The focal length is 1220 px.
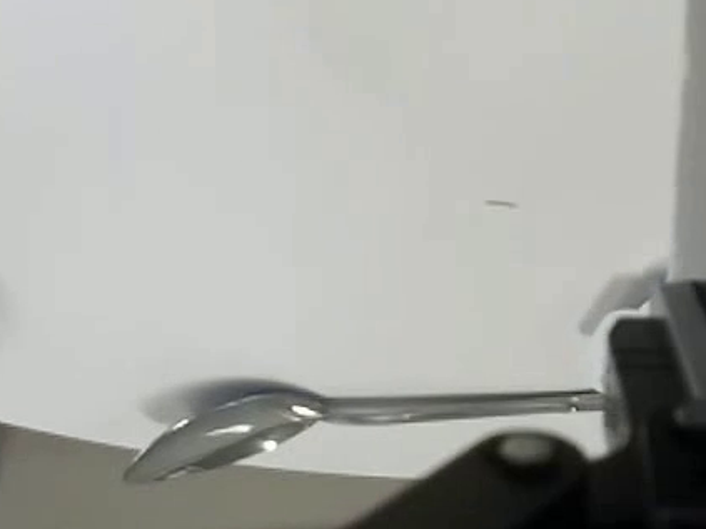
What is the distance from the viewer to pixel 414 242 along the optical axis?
501 millimetres

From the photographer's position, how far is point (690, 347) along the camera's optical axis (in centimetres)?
14.6

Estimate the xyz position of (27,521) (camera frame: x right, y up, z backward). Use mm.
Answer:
(-412, -329, -1636)

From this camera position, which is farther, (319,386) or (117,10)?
(319,386)

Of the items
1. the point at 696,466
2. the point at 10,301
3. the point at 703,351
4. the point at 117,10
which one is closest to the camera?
the point at 696,466

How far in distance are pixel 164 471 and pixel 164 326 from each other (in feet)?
0.347

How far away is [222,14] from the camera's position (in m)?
0.380

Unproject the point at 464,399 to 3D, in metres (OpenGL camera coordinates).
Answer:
(0.059, -0.070, -0.637)

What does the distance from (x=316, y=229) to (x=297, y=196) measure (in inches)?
1.04

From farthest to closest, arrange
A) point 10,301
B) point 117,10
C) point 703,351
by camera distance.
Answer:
point 10,301 → point 117,10 → point 703,351

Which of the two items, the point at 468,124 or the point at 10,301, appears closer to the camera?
the point at 468,124

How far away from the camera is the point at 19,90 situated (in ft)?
1.372

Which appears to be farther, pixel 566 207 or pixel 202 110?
pixel 566 207

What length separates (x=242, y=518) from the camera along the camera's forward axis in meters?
1.558

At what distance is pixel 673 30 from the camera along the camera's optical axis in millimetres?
375

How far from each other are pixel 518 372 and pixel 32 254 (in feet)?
0.779

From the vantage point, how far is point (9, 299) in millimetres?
556

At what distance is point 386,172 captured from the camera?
0.456 m

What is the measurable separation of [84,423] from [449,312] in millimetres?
232

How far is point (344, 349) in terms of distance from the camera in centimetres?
59.1

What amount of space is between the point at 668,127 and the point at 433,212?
0.339 feet

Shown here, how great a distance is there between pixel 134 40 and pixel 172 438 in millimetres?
289

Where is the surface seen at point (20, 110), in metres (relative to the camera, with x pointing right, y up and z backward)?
(-0.111, 0.052, -0.428)
